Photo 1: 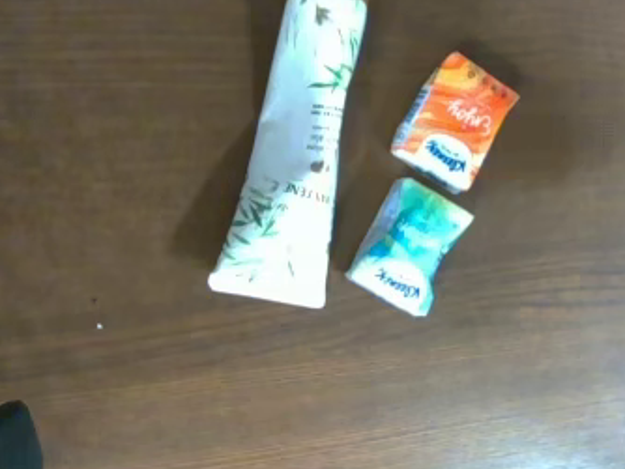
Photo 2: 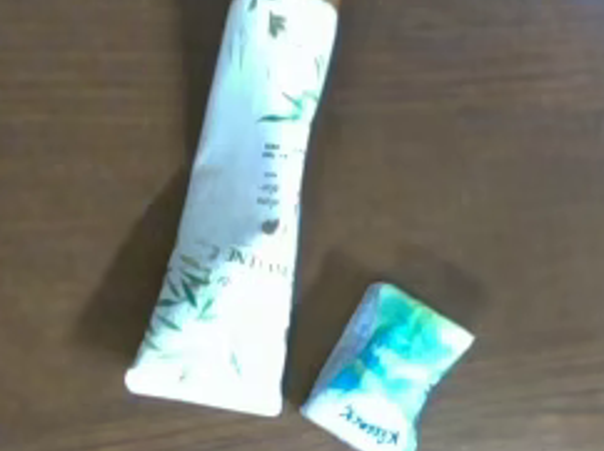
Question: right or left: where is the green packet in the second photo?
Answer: Right

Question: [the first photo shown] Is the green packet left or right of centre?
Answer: Right

